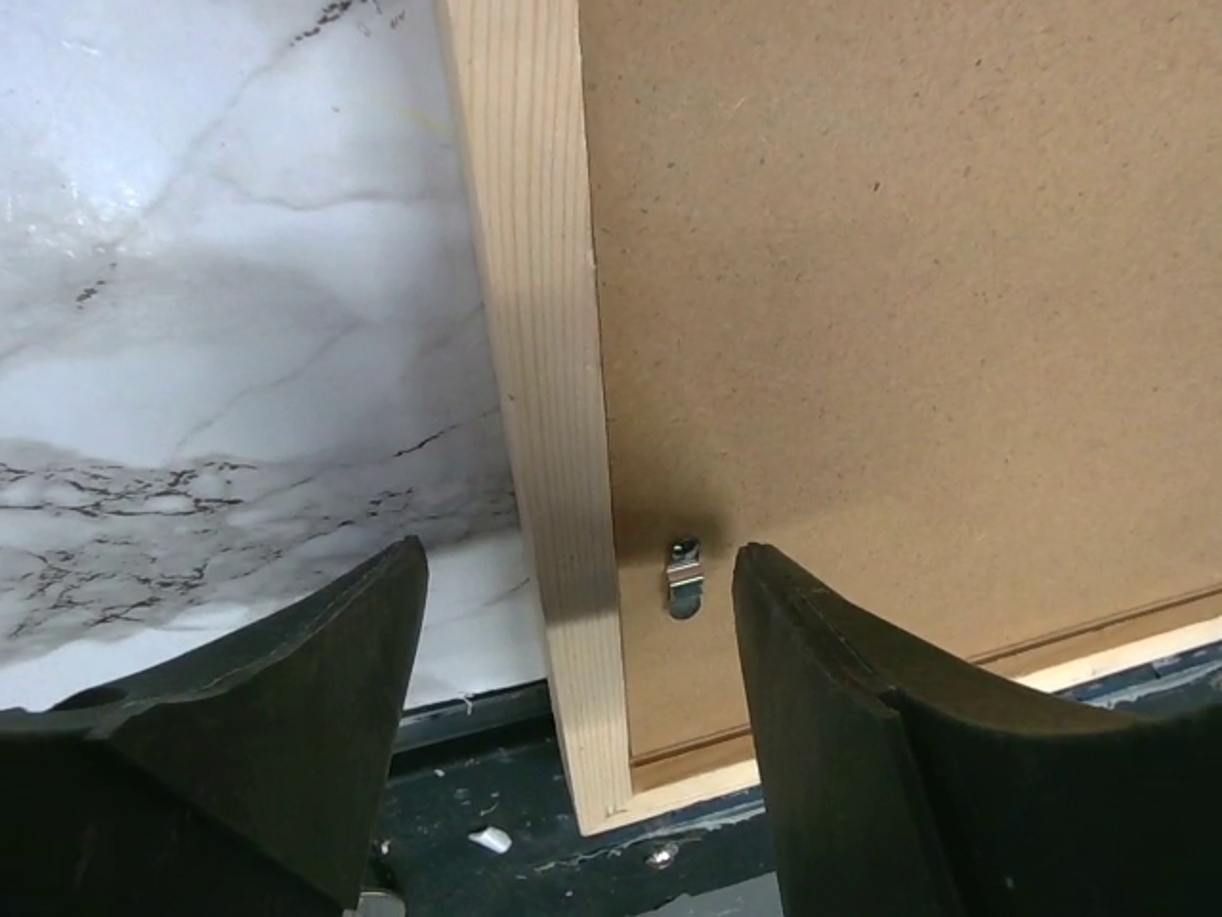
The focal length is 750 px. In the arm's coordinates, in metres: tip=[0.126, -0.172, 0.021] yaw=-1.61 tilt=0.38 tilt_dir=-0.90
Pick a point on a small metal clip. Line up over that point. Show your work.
Small metal clip: at (684, 574)
Going straight down, the gripper lands at: (584, 562)
Error right in the picture ≈ 0.024 m
Error up in the picture ≈ -0.015 m
Picture right, in the arm's axes = (cos(yaw), sin(yaw)) = (cos(-1.61), sin(-1.61)) = (-0.039, -0.999)
Picture up, in the arm's axes = (-sin(yaw), cos(yaw)) = (0.999, -0.039)
Move = error right · picture right + error up · picture up = 0.024 · (-0.039, -0.999) + (-0.015) · (0.999, -0.039) = (-0.016, -0.023) m
Goal = tip + move = (0.126, -0.172) + (-0.016, -0.023) = (0.110, -0.195) m
Distance to move = √((-0.016)² + (-0.023)²) = 0.028 m
Lined up already (within 0.02 m)? 0.028 ≥ 0.02, so no
